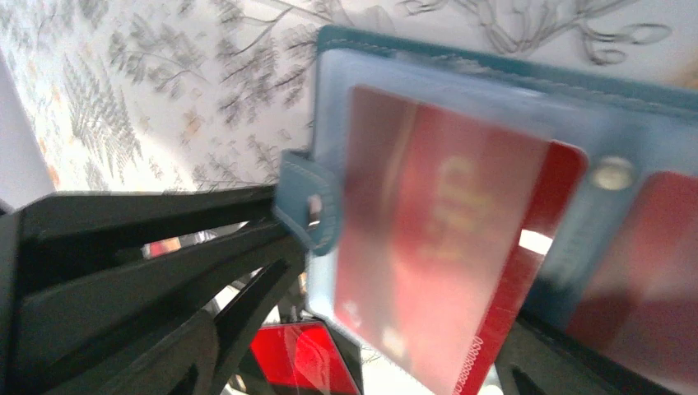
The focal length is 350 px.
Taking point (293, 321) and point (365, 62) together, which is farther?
point (293, 321)

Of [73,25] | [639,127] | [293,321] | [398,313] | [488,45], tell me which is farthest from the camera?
[73,25]

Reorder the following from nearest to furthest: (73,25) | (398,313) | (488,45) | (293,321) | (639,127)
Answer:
(639,127), (488,45), (398,313), (293,321), (73,25)

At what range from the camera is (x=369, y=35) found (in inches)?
3.77

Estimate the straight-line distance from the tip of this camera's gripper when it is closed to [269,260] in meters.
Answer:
0.035

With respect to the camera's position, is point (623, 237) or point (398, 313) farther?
point (398, 313)

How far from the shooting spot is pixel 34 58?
0.319m

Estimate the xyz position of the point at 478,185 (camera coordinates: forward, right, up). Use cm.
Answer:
(7.4, 2.7, 0.3)

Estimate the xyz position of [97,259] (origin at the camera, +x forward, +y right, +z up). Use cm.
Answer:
(10.9, -7.9, -1.8)

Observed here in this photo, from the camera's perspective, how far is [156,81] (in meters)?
0.184

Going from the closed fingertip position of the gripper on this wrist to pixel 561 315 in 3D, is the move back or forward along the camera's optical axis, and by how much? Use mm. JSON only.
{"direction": "back", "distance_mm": 19}

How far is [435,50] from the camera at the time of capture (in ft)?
0.281

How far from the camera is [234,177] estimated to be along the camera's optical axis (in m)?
0.165

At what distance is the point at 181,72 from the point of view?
0.540 ft

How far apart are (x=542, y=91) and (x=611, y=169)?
1.9cm

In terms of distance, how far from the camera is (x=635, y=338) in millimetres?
68

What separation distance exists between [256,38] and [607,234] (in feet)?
0.391

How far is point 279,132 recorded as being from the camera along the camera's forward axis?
13.4 centimetres

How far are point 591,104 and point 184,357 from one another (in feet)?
0.289

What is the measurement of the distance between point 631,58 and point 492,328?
62 millimetres

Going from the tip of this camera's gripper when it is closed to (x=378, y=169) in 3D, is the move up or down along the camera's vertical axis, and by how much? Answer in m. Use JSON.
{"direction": "up", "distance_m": 0.042}

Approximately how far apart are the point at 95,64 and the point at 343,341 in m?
0.238

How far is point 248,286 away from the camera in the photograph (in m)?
0.119

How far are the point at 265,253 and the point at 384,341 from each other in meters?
0.048

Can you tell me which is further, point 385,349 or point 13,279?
point 385,349

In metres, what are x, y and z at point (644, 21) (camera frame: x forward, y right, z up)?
(0.061, 0.051, 0.031)

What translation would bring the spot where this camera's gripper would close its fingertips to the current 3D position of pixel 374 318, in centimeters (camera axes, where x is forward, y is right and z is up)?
(1.8, 0.6, -0.4)
